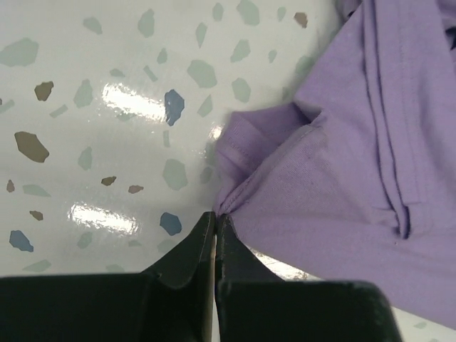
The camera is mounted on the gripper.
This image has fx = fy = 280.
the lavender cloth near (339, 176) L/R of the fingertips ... right
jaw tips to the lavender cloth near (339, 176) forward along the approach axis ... 4 centimetres
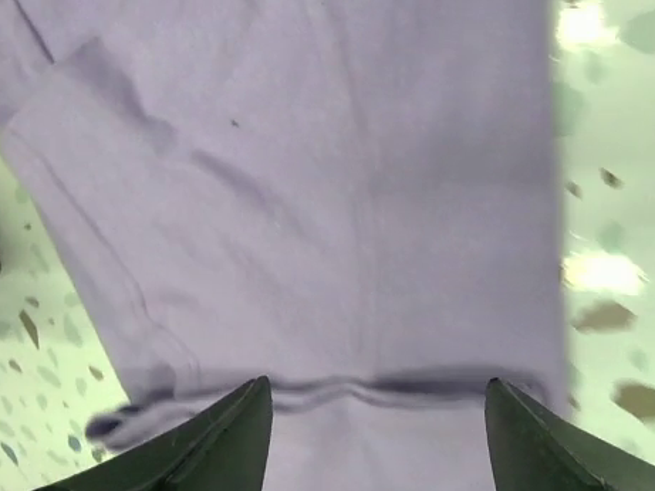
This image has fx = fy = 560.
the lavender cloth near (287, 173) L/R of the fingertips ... left
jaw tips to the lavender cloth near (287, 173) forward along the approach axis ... 11 centimetres
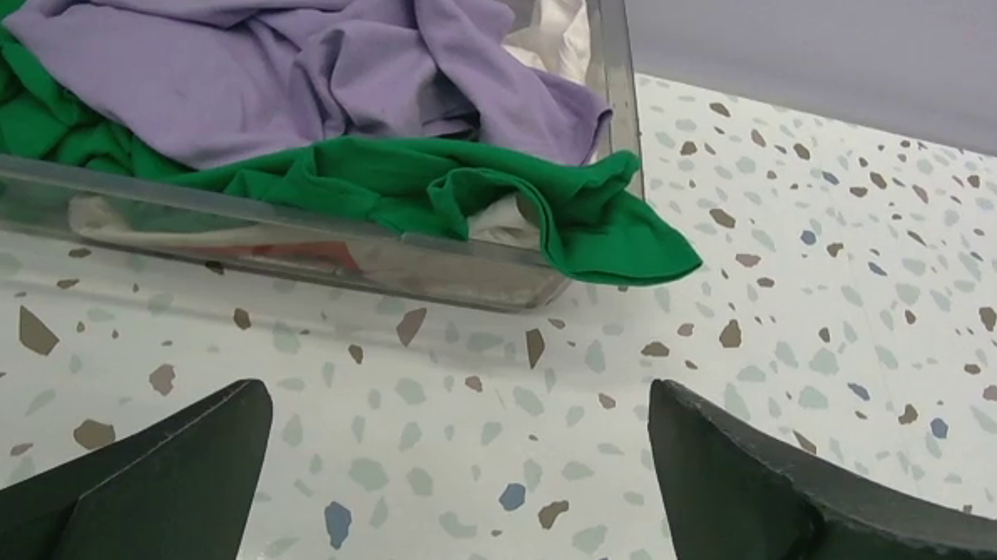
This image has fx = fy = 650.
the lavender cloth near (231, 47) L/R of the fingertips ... left
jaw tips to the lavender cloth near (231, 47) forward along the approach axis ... 27 centimetres
